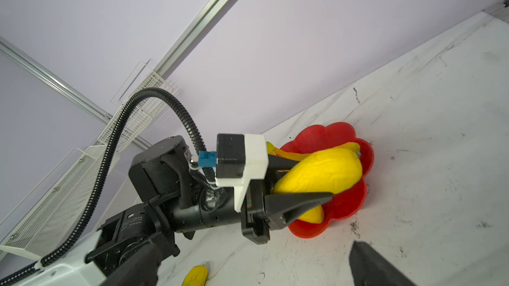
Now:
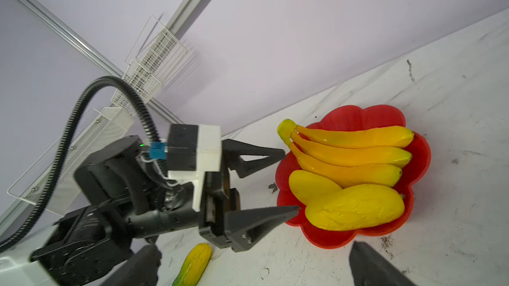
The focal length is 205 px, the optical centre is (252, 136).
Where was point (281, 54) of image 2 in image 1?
[256, 88]
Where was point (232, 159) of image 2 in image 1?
moved
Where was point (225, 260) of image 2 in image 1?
[222, 276]
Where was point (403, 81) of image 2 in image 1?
[352, 103]
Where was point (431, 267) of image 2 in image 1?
[386, 236]
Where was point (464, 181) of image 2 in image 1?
[399, 171]
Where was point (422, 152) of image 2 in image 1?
[368, 153]
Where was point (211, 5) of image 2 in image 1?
[195, 51]
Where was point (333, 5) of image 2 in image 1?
[293, 49]
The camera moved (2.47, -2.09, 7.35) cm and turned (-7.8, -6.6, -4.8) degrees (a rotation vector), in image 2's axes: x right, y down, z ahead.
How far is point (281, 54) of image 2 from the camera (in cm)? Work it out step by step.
Match in image 1: (256, 88)
Lens distortion: small, but non-square pixels can throw off triangulation
Estimated depth ~ 56.8 cm
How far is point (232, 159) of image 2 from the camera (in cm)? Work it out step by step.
Match in image 1: it moved, so can't triangulate
Estimated depth ~ 27.2 cm
